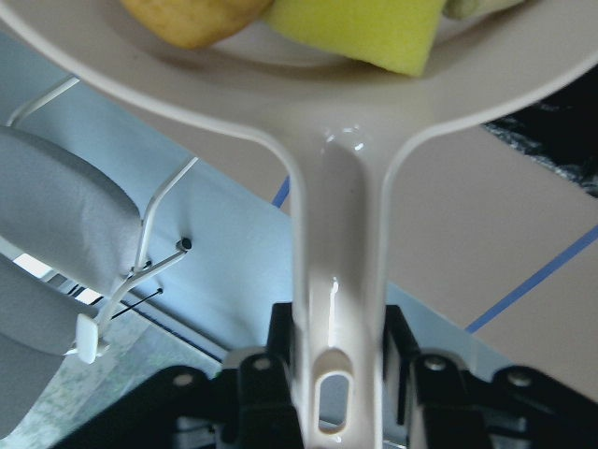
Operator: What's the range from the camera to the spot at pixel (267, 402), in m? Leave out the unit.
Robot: 0.093
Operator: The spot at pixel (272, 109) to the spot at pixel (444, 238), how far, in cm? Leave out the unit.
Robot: 30.1
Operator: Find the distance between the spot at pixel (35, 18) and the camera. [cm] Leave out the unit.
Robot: 11.4
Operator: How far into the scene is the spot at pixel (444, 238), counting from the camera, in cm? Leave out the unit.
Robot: 40.1
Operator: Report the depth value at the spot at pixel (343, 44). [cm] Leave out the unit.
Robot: 14.5
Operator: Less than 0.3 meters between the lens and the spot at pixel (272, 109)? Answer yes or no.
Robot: yes
